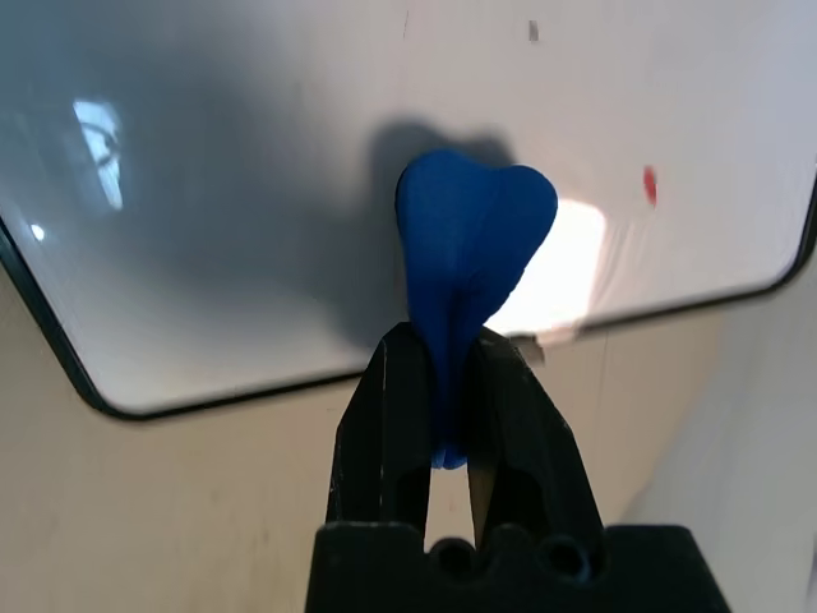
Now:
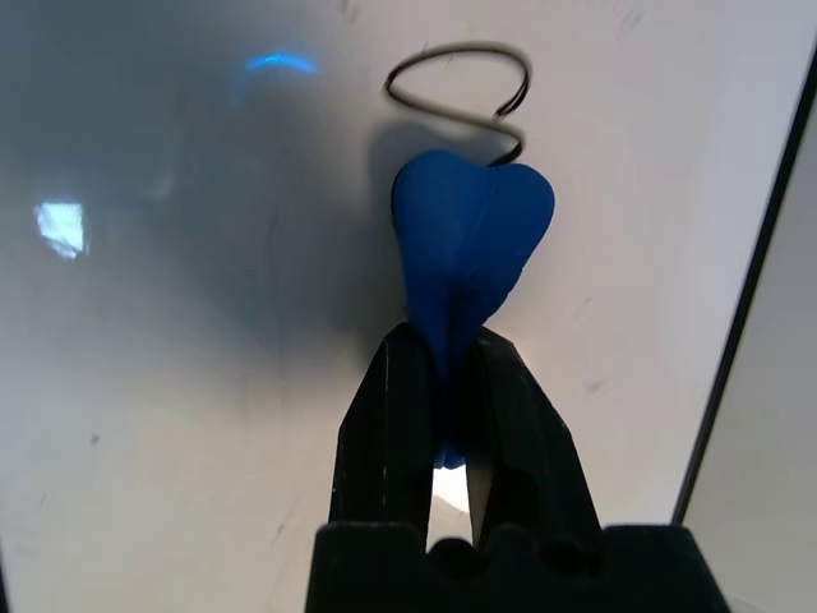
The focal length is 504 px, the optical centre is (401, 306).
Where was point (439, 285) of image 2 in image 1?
moved
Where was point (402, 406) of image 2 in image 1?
on the gripper
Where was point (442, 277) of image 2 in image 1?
moved
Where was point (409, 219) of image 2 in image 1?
moved
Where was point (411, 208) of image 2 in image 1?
moved
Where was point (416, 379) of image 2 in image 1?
on the gripper
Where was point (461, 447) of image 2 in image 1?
on the gripper
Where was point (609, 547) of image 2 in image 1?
on the gripper
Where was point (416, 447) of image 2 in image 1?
on the gripper
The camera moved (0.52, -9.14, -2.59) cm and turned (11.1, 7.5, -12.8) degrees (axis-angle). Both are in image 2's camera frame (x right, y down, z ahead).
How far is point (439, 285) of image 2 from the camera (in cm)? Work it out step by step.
In image 1: it moved, so can't triangulate
Depth ≈ 10.7 cm
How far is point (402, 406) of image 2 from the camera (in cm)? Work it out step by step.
In image 1: it moves with the camera, so can't triangulate
Depth ≈ 8.6 cm
